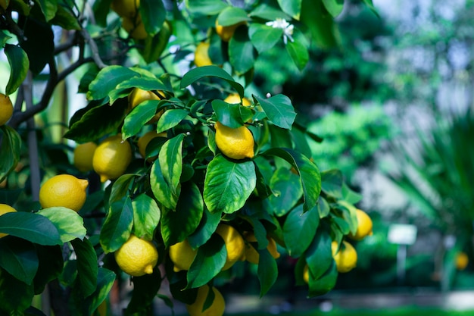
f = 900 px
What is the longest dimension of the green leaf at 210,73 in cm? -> 10 centimeters
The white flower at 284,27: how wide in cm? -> 4 centimeters
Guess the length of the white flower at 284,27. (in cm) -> 6 centimeters
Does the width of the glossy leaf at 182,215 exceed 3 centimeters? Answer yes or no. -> yes
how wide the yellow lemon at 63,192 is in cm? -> 6 centimeters
